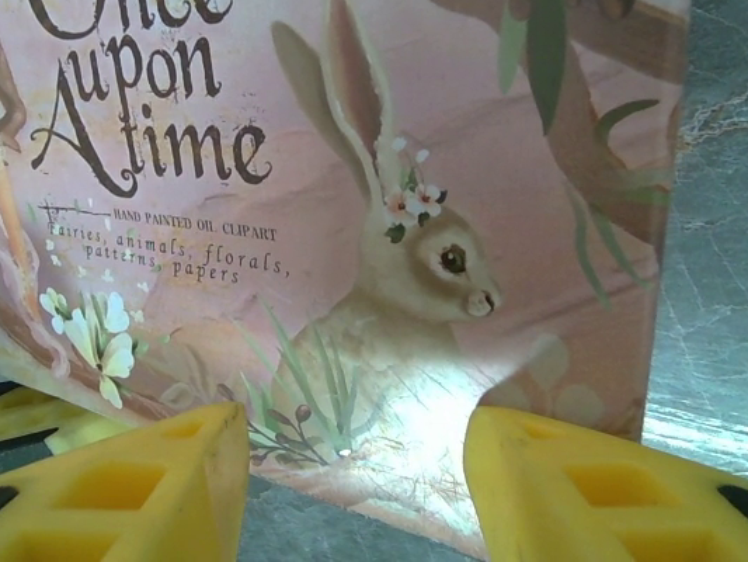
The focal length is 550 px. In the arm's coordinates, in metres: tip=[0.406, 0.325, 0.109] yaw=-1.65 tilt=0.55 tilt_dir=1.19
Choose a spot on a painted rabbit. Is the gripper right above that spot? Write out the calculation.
Painted rabbit: pixel (423, 280)
Spot straight below the gripper: (375, 414)
Error right in the picture ≈ 0.008 m
Error up in the picture ≈ 0.028 m
Picture right, in the arm's axes = (cos(yaw), sin(yaw)) = (cos(-1.65), sin(-1.65)) = (-0.079, -0.997)
Picture up, in the arm's axes = (-sin(yaw), cos(yaw)) = (0.997, -0.079)
Move = error right * picture right + error up * picture up = 0.008 * (-0.079, -0.997) + 0.028 * (0.997, -0.079) = (0.027, -0.010) m
Target = tip + move = (0.406, 0.325) + (0.027, -0.010) = (0.433, 0.315) m
Distance to move = sqrt(0.027^2 + (-0.010)^2) = 0.029 m
Lined up (within 0.02 m)? 0.029 >= 0.02, so no
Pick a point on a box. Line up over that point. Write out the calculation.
Box: pixel (315, 155)
Spot straight below the gripper: (375, 414)
Error right in the picture ≈ -0.012 m
Error up in the picture ≈ 0.045 m
Picture right, in the arm's axes = (cos(yaw), sin(yaw)) = (cos(-1.65), sin(-1.65)) = (-0.079, -0.997)
Picture up, in the arm's axes = (-sin(yaw), cos(yaw)) = (0.997, -0.079)
Move = error right * picture right + error up * picture up = -0.012 * (-0.079, -0.997) + 0.045 * (0.997, -0.079) = (0.046, 0.008) m
Target = tip + move = (0.406, 0.325) + (0.046, 0.008) = (0.452, 0.333) m
Distance to move = sqrt(0.046^2 + 0.008^2) = 0.047 m
Lined up before moving (within 0.02 m)? 0.047 >= 0.02, so no
